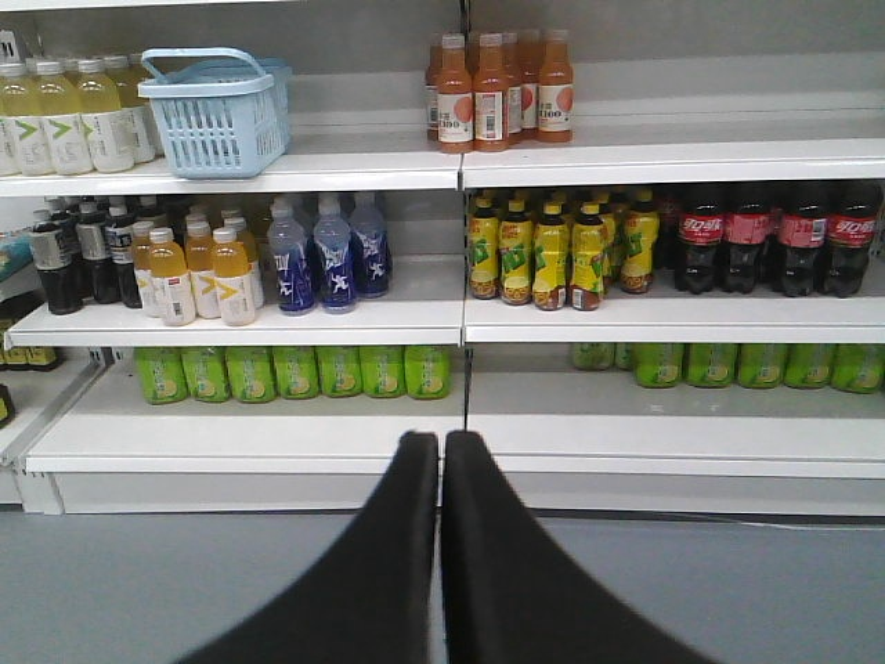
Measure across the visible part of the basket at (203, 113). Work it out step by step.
True span ≈ 20.9 cm
Endpoints: (153, 115), (279, 112)
Span in pixels = √((279 − 153)² + (115 − 112)²) = 126 px
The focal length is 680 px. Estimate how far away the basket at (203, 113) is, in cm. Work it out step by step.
Depth = focal length × true span ÷ span in pixels = 680 × 20.9 ÷ 126 = 112.8 cm
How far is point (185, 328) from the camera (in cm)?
131.9
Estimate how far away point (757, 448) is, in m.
1.313
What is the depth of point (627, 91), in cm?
140.3
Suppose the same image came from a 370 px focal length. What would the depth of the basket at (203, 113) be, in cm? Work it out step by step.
Depth = focal length × true span ÷ span in pixels = 370 × 20.9 ÷ 126 = 61.4 cm
